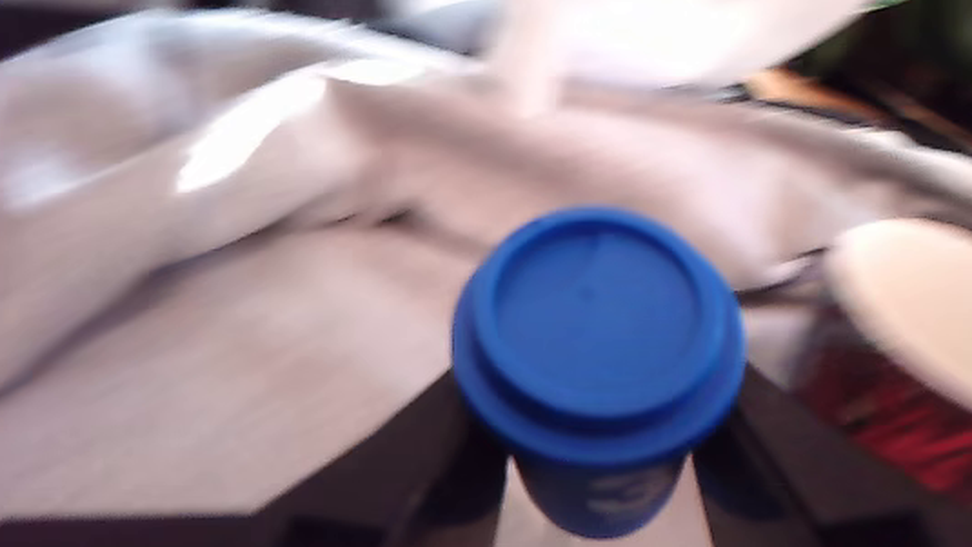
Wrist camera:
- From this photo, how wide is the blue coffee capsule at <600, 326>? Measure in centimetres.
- 3.2 centimetres
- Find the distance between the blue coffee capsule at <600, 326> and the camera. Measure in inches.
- 3.7 inches
